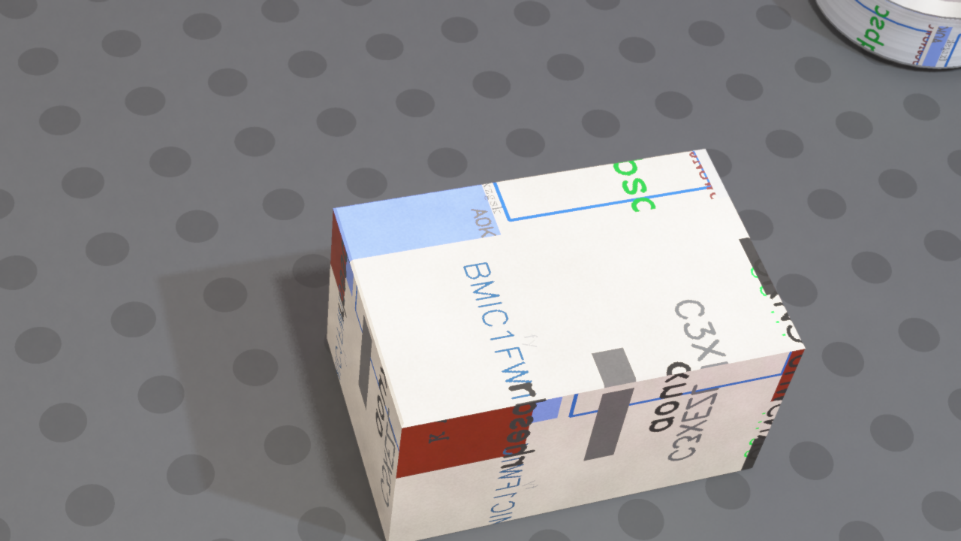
Point (x=746, y=148) and the box at (x=553, y=342) sit about 0.18 m from each other.
Between point (x=403, y=219) and point (x=746, y=148), the one lying at greater depth is point (x=746, y=148).
The range from the camera to the box at (x=553, y=342) is 0.46 m.
In camera coordinates, point (x=460, y=444) has a depth of 0.45 m.
The depth of point (x=456, y=444) is 0.45 m.
